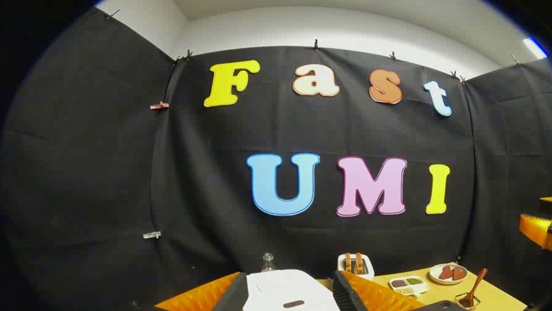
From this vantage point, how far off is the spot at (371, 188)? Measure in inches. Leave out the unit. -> 31.9
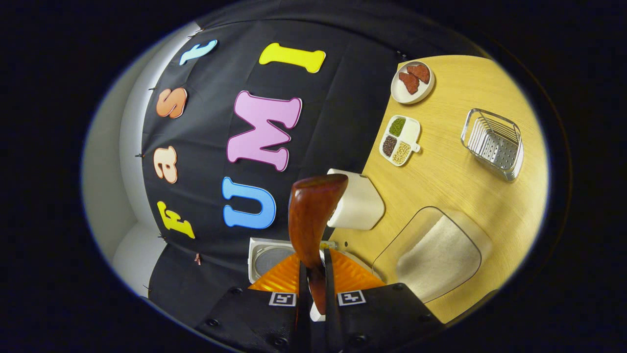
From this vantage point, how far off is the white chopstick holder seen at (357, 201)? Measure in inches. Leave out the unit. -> 16.7
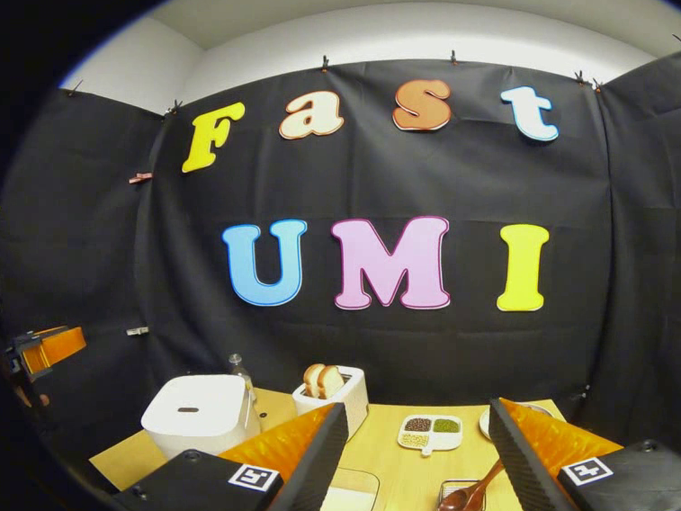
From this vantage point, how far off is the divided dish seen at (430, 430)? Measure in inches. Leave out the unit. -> 22.1
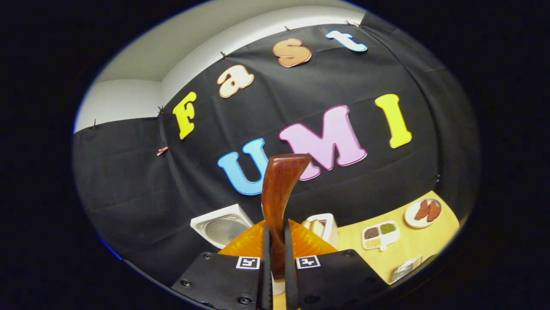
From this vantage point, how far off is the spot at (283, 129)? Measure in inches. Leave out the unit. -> 26.8
